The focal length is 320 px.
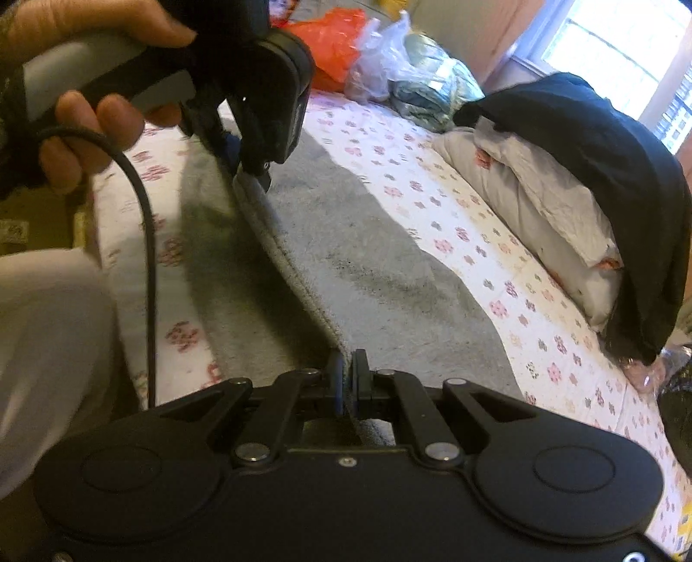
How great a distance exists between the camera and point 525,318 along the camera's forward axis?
0.386 m

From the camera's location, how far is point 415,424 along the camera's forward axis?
6.6cm

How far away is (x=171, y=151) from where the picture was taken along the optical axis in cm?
29.9

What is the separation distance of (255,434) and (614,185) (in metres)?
0.632

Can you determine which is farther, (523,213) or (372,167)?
(523,213)

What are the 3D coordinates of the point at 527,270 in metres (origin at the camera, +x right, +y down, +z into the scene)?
(0.306, -0.023, 0.491)

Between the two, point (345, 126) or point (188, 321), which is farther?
point (345, 126)

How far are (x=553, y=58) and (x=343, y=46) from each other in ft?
3.994

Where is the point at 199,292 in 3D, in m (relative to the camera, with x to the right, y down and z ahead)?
(-0.103, 0.006, 0.204)

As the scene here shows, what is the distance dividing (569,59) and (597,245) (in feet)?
4.081

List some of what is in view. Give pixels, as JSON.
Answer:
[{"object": "pants", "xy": [368, 260]}]

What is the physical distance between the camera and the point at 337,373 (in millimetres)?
104

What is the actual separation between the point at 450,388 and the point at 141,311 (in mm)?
193

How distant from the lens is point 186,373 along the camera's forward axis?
16.8cm

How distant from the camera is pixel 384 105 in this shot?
825mm

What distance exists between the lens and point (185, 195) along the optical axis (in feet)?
0.814

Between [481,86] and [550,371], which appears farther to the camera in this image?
[481,86]

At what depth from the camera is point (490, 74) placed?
101.9 centimetres
